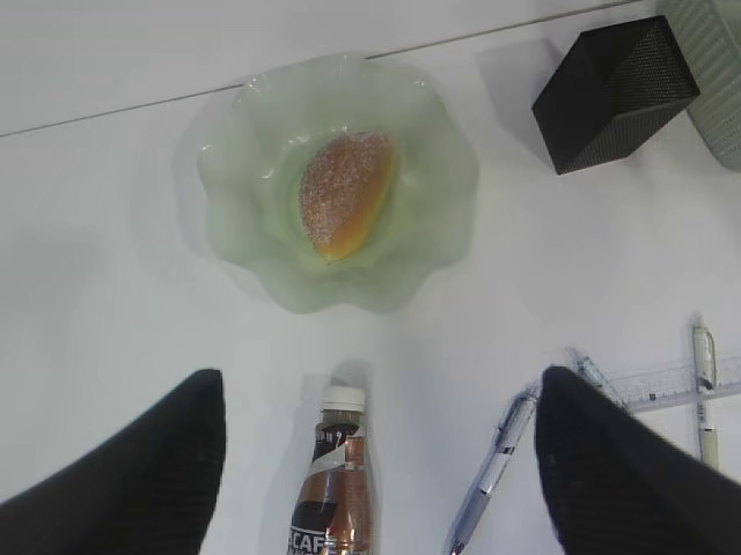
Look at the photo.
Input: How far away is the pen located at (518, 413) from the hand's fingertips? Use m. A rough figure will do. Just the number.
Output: 0.36
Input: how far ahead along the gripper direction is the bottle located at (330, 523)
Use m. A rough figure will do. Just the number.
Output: 0.19
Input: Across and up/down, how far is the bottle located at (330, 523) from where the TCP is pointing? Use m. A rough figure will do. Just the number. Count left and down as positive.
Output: (0.03, 0.23)
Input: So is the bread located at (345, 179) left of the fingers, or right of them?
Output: left
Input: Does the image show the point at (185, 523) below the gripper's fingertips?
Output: yes
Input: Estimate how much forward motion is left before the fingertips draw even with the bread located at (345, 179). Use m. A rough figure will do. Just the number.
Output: 0.32
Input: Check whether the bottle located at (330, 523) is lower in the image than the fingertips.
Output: yes
